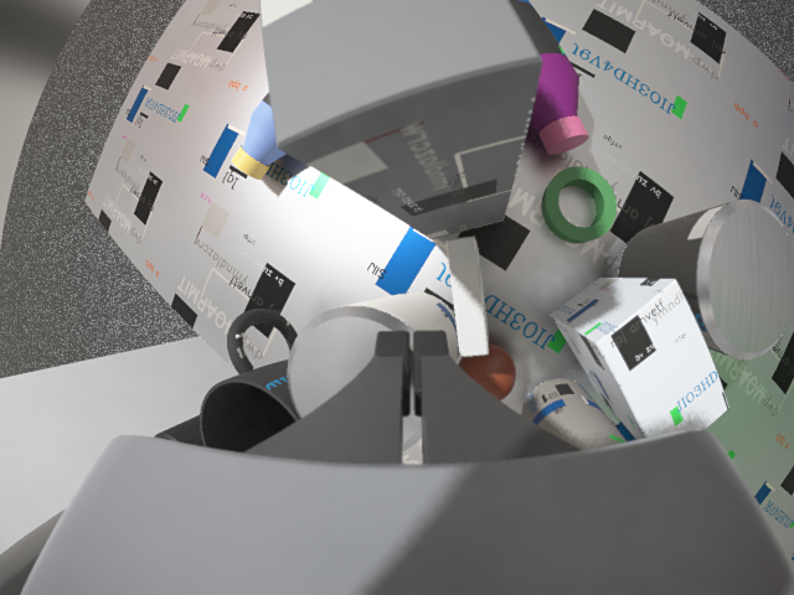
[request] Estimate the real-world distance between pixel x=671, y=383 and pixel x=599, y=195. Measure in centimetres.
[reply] 13.6
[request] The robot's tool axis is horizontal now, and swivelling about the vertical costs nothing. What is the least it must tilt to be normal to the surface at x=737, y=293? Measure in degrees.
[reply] 90
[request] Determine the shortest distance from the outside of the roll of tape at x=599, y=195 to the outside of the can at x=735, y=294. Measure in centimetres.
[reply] 2.0
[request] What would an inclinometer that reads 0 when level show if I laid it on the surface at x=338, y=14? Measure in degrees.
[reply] 0
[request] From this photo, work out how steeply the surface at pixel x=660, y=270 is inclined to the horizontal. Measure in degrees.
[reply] 90
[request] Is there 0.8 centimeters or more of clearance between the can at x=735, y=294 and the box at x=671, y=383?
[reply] no
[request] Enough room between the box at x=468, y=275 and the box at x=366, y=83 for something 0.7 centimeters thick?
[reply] yes
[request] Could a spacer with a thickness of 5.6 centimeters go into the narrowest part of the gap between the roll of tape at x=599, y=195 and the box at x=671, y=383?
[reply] no
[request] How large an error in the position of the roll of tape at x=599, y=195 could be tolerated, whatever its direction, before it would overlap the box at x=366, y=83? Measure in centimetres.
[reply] 2.8
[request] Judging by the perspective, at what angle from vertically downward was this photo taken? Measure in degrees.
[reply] 15
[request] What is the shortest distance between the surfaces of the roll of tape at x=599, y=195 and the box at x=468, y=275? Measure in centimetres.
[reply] 5.1
